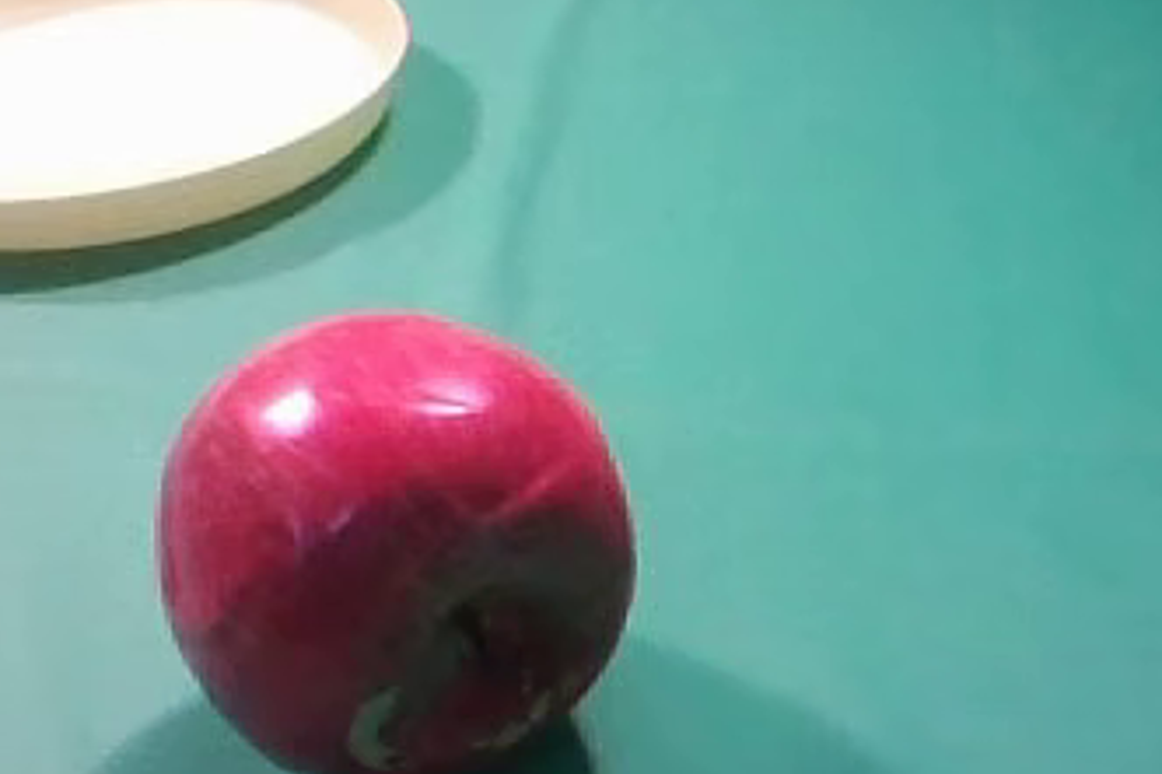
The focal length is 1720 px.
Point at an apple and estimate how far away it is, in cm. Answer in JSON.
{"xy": [397, 590], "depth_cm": 26.5}
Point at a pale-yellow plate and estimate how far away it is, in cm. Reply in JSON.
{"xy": [75, 82], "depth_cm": 52.9}
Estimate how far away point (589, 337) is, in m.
0.43
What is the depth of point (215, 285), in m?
0.44
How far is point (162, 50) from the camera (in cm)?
54.6
